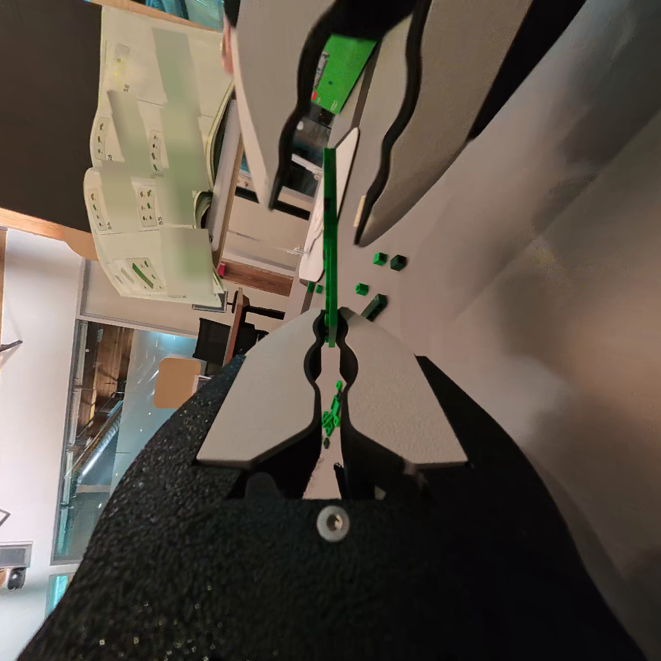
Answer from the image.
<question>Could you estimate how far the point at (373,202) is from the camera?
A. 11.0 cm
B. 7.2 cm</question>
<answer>A.</answer>
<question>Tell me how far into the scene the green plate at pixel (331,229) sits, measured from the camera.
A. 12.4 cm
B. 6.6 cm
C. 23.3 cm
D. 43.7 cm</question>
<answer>A.</answer>
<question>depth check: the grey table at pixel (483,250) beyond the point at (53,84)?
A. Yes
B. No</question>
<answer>B.</answer>
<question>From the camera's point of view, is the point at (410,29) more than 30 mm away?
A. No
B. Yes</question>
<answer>B.</answer>
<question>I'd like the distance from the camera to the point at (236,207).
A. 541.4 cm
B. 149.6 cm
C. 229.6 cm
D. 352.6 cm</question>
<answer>D.</answer>
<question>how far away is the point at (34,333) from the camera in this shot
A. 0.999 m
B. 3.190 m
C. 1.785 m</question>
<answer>B.</answer>
